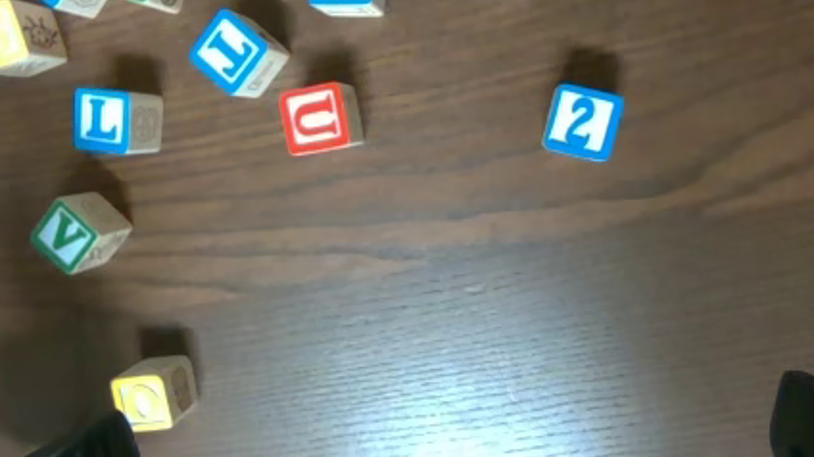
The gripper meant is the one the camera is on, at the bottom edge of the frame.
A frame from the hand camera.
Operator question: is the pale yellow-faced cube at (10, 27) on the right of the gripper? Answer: no
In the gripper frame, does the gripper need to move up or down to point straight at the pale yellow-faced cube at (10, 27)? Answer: up
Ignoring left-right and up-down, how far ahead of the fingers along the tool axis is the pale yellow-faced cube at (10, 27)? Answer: 245 mm
